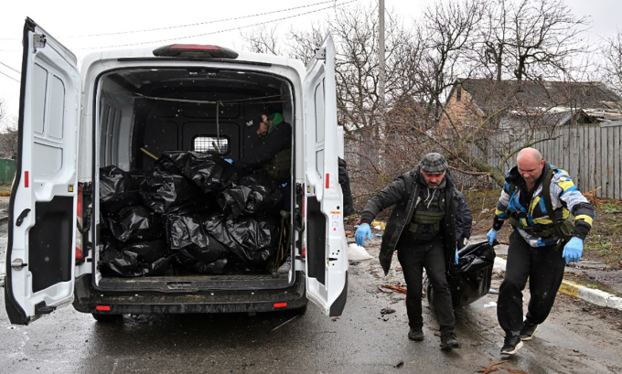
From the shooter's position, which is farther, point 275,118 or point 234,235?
point 275,118

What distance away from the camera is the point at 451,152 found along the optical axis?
10.8 metres

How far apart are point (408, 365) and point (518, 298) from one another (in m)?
1.04

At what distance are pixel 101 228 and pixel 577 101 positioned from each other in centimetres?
1154

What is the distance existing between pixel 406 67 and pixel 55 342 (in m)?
14.1

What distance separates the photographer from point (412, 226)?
421 cm

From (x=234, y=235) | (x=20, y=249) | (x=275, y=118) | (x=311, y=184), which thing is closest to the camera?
(x=20, y=249)

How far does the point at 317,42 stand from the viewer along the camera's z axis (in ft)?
70.1

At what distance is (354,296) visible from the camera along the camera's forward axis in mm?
5812

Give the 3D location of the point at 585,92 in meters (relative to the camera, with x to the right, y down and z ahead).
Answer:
(7.10, -2.43, 12.89)

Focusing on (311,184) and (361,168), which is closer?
(311,184)

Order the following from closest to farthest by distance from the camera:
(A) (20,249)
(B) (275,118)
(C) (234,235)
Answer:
(A) (20,249), (C) (234,235), (B) (275,118)

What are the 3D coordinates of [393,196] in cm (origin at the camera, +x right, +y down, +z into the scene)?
(70, 8, 420)

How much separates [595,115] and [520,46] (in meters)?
6.11

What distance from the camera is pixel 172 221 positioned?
15.3ft

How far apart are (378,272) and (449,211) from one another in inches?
128

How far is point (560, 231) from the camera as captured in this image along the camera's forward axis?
3781 mm

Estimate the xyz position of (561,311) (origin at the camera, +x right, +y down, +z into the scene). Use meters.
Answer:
(2.55, 1.27, 5.09)

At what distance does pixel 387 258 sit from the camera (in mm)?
4234

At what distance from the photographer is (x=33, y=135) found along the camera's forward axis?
10.7 feet

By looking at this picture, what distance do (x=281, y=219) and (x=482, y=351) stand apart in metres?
2.19

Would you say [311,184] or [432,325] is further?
[432,325]

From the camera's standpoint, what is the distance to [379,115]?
38.2 feet
